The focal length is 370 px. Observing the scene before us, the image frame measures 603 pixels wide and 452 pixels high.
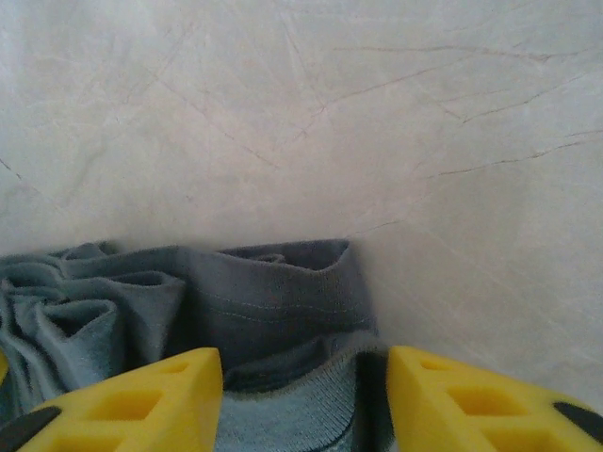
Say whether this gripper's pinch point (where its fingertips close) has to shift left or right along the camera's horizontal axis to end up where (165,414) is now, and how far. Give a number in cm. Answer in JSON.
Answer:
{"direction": "left", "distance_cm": 2.4}

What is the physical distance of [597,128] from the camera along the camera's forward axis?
8.8 centimetres

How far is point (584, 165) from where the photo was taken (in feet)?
0.296

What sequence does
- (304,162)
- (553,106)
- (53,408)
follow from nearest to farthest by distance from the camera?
(53,408) < (553,106) < (304,162)

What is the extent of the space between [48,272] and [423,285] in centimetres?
14.4

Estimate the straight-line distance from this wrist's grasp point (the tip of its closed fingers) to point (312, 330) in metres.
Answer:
0.018

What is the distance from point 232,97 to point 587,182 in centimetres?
10.5

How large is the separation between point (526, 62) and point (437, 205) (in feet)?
0.135

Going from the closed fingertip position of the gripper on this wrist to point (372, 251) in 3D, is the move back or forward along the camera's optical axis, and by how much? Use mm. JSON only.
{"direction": "forward", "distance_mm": 22}

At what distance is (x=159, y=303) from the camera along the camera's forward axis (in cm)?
12.4

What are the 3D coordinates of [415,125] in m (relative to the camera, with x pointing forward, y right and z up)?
(0.104, 0.033, 0.029)

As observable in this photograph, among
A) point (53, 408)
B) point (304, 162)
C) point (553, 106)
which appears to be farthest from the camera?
point (304, 162)

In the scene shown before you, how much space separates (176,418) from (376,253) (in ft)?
0.237

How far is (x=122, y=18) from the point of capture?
137 millimetres

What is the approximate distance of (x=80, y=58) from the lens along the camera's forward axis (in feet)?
0.487

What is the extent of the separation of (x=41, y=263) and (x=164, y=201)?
0.064m

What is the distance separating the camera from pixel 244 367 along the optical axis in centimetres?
11.5

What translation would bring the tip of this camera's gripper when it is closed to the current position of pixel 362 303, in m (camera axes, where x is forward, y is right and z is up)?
(0.020, 0.018, 0.012)

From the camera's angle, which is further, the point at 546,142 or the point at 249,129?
the point at 249,129

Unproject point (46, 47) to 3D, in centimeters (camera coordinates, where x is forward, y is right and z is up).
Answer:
(15.5, -10.6, 7.6)

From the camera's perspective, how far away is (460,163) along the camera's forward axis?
0.101 metres

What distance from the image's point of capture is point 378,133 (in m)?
0.108

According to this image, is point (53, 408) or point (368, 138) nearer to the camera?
point (53, 408)

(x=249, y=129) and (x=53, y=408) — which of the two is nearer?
(x=53, y=408)

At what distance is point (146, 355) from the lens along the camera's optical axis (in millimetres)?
123

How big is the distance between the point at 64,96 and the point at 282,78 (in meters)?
0.102

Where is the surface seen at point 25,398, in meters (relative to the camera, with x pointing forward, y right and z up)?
(0.154, -0.114, -0.072)
